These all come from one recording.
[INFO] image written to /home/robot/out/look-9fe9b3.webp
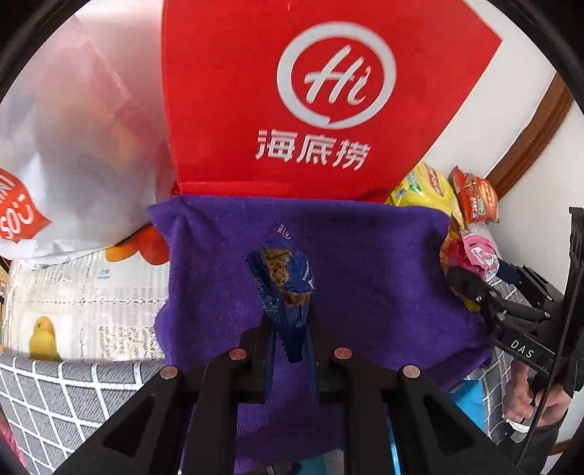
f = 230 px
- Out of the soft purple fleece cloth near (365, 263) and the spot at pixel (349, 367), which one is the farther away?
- the soft purple fleece cloth near (365, 263)
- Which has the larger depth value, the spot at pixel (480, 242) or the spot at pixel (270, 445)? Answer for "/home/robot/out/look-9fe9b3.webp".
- the spot at pixel (480, 242)
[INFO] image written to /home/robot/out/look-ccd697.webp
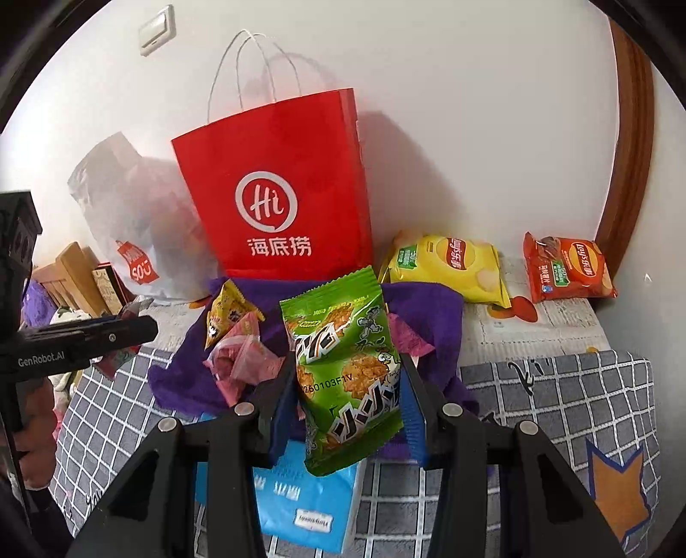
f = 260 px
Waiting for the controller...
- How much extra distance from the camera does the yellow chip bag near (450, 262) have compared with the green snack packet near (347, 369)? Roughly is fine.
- 25 centimeters
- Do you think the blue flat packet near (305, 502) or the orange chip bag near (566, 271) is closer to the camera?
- the blue flat packet
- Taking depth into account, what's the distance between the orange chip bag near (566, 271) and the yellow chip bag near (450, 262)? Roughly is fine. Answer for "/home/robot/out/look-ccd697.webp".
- 21 centimeters
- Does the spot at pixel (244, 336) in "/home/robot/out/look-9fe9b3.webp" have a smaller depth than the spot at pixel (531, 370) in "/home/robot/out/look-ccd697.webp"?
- yes
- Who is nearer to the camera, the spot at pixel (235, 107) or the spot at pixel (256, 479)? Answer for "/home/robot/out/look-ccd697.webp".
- the spot at pixel (256, 479)
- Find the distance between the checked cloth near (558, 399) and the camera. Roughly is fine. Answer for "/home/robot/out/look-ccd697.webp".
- 21 centimeters
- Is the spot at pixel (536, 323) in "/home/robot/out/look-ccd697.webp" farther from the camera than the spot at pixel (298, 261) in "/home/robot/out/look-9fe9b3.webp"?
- yes
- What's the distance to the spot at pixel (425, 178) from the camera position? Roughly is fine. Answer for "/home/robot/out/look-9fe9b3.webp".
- 28 centimeters
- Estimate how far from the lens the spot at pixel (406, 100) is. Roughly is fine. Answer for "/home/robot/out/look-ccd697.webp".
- 29 centimeters
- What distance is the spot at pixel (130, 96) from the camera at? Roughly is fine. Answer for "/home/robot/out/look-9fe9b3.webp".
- 12 centimeters
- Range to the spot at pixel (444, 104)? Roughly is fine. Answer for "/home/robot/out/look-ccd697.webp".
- 28 centimeters
